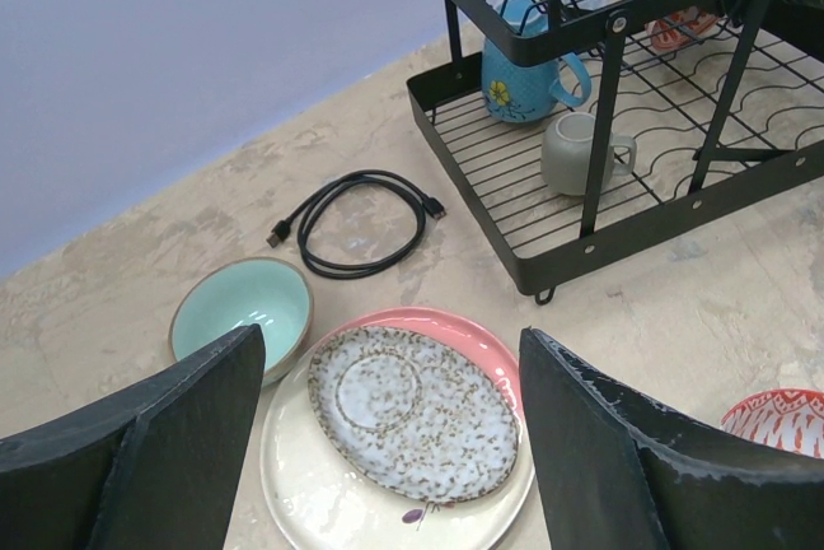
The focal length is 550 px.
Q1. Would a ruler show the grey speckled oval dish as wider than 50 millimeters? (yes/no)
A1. Yes.

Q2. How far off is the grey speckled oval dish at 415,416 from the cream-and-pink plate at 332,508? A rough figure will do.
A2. About 85 millimeters.

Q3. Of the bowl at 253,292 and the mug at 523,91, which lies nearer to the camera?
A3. The bowl.

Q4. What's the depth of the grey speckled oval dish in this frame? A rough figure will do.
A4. About 410 millimeters.

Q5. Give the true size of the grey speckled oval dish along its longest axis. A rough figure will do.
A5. About 172 millimeters.

